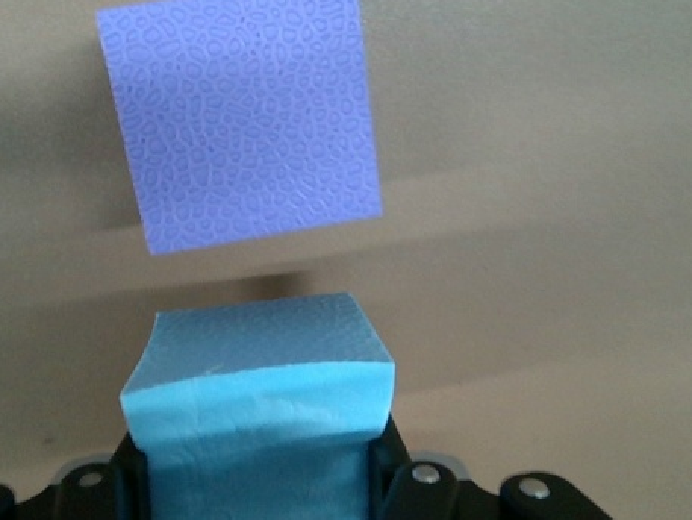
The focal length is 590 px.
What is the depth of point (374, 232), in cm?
21.1
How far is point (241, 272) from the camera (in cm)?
21.0
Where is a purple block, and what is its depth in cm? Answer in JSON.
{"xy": [240, 85], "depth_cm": 12.7}
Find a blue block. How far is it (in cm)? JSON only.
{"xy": [253, 404], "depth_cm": 13.0}
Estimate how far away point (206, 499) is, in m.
0.132
